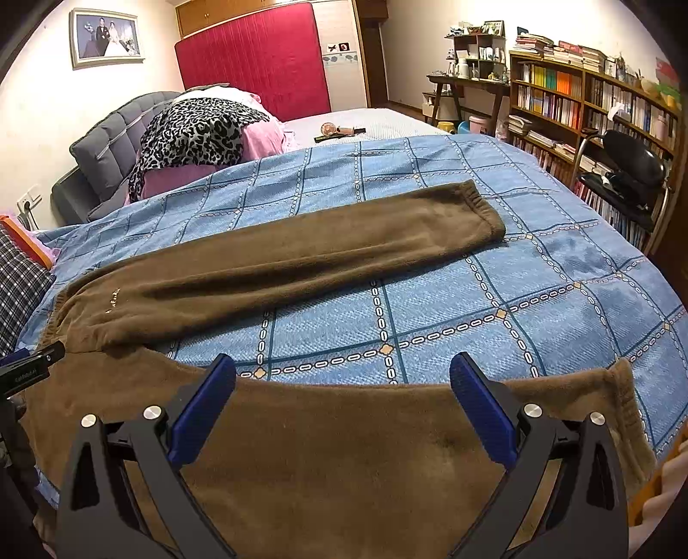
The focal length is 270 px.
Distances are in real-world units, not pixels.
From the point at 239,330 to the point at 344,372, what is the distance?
0.14 metres

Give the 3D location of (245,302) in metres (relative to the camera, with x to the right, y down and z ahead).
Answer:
(-0.112, 0.025, 0.300)

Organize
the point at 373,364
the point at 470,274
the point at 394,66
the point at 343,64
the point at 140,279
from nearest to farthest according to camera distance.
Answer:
the point at 373,364 < the point at 470,274 < the point at 140,279 < the point at 343,64 < the point at 394,66

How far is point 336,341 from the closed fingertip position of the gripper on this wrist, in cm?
13.6

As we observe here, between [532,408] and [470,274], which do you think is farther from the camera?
[470,274]

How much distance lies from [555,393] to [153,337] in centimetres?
43.6

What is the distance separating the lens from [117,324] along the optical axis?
0.28 m

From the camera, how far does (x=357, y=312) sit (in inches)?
11.22

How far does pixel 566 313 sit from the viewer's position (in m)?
0.21

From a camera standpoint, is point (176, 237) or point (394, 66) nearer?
point (176, 237)

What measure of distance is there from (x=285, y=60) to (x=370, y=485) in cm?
362.5

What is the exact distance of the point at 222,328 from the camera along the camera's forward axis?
293mm

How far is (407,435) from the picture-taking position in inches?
6.44

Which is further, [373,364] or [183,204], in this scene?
[183,204]

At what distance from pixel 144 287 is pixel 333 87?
3.58m

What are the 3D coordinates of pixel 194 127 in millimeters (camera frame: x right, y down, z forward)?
(-601, -641, 836)

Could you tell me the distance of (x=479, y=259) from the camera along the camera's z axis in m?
0.31

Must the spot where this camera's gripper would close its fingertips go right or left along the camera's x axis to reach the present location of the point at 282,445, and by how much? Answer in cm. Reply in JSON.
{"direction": "left", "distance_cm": 4.5}

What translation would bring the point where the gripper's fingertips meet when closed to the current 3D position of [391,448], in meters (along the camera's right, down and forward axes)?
(0.035, 0.082, 0.030)

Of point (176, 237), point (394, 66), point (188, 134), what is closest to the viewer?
point (176, 237)

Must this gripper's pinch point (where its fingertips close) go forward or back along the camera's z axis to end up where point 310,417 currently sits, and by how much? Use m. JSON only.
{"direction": "forward", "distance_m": 0.056}

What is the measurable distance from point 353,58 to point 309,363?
4011 mm

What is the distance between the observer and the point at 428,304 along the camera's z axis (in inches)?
10.84

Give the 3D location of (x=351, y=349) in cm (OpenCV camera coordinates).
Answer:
(1.1, 6.6, 25.5)

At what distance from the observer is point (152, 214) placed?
0.56 metres

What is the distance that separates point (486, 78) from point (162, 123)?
2909 millimetres

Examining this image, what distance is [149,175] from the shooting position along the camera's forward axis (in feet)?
2.76
